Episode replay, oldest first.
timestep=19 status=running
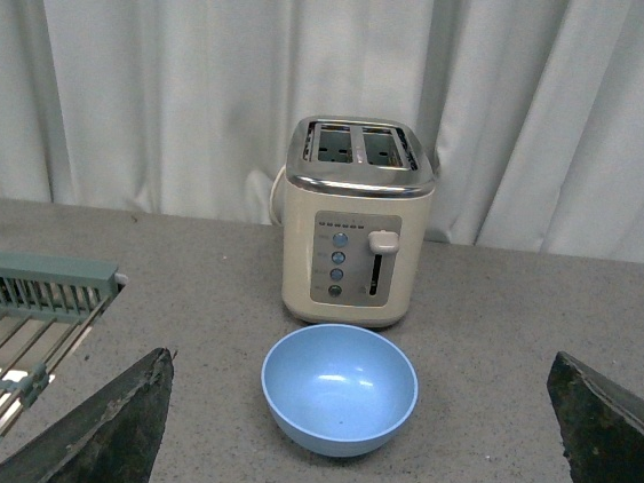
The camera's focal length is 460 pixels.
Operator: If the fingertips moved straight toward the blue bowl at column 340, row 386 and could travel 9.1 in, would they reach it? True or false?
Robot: False
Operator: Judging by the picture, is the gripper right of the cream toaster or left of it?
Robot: Left
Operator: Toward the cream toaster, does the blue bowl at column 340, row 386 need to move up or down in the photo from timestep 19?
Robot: Up
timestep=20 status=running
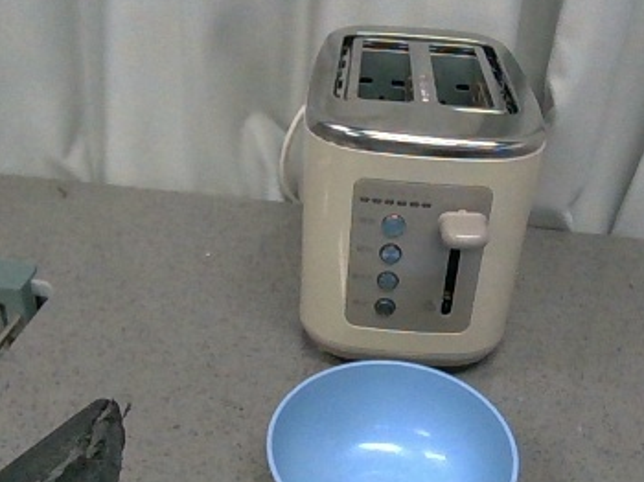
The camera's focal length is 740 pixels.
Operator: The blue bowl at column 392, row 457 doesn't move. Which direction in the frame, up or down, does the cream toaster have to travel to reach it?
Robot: Down
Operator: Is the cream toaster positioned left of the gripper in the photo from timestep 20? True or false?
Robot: False
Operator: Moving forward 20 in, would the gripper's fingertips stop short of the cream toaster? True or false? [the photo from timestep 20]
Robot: False
